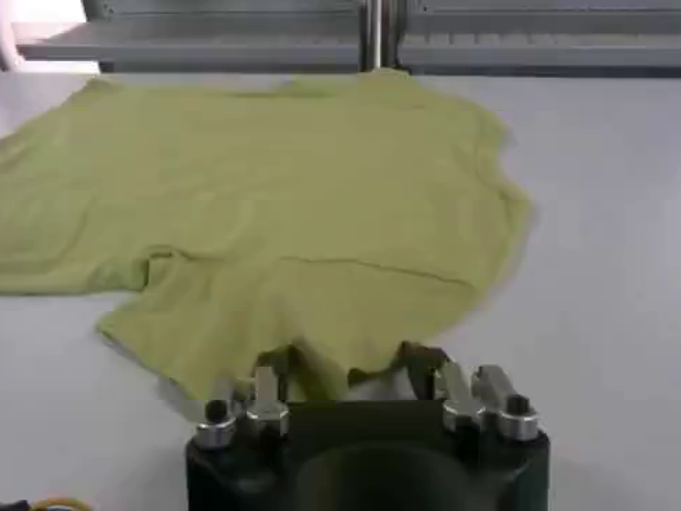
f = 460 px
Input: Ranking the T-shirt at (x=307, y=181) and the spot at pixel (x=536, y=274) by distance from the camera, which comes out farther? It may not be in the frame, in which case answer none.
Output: the T-shirt at (x=307, y=181)
